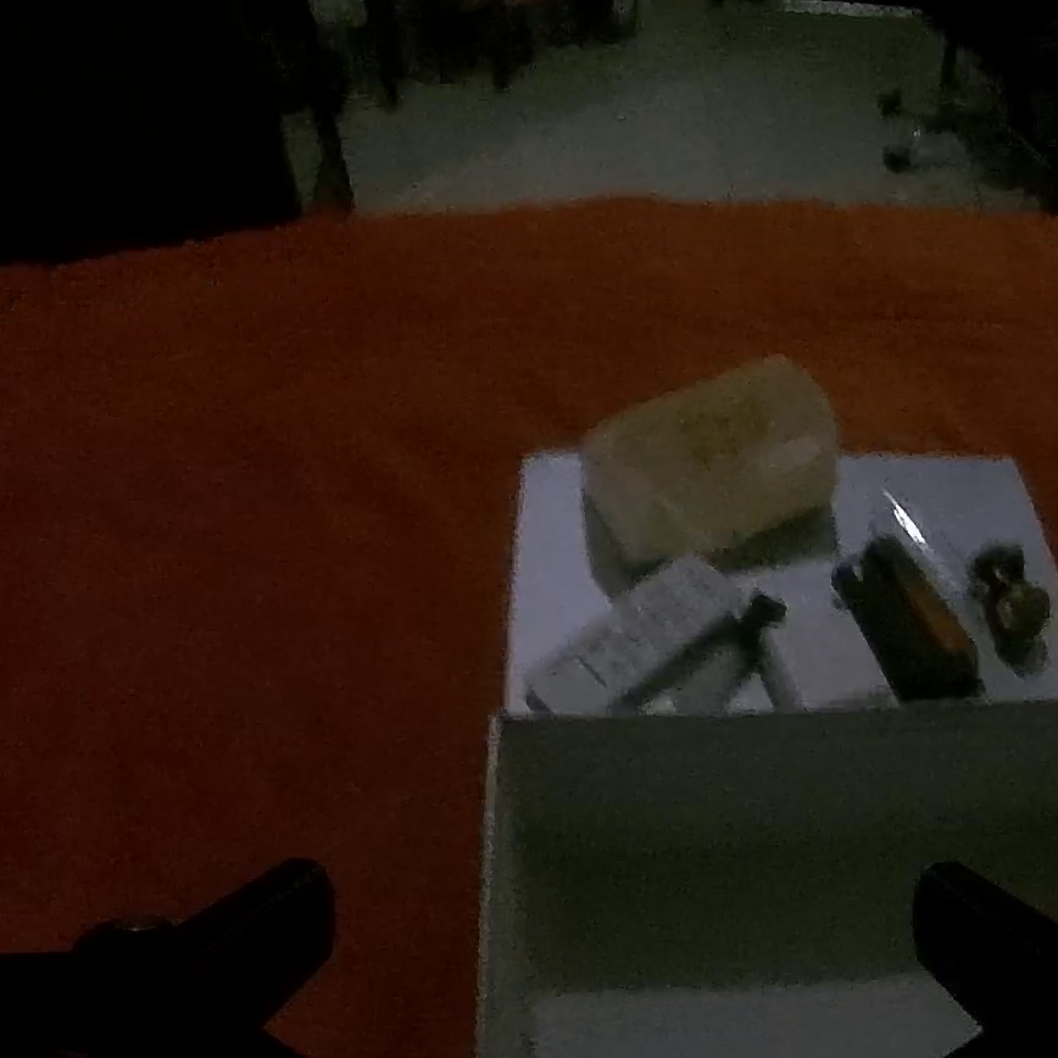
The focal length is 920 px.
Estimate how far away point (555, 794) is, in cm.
43.9
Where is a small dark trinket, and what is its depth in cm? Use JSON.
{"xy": [1007, 597], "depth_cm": 51.2}
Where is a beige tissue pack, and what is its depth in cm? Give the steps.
Pixel: (714, 469)
Endpoints: (595, 509), (834, 420)
Apparent size = √((834 - 595)² + (509 - 420)²) = 255 px
True size ≈ 15.8 cm
Distance = focal length · true size / apparent size = 920 · 15.8 / 255 = 57.0 cm
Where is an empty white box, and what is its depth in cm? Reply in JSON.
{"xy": [867, 774], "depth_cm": 43.1}
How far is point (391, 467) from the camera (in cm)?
65.4
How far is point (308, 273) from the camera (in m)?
0.811
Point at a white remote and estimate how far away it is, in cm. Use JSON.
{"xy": [635, 646], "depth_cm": 52.2}
